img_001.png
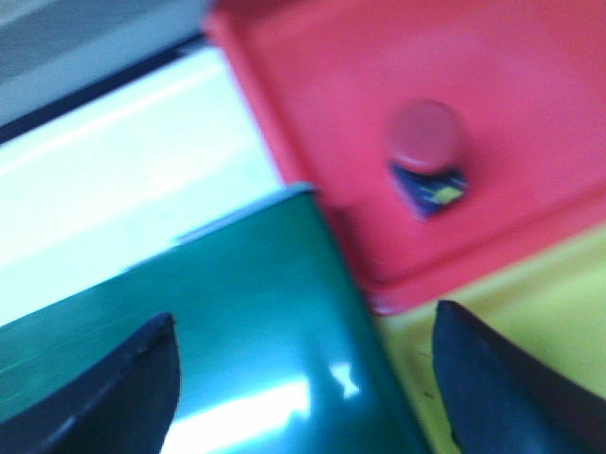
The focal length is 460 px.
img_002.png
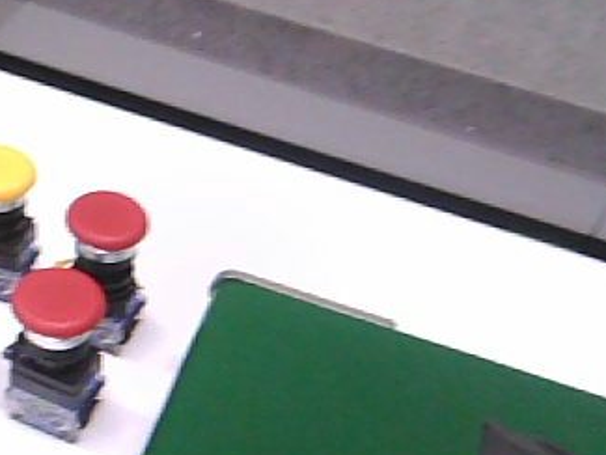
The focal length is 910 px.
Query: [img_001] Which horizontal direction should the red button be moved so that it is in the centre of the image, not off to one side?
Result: left
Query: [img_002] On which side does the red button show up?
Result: left
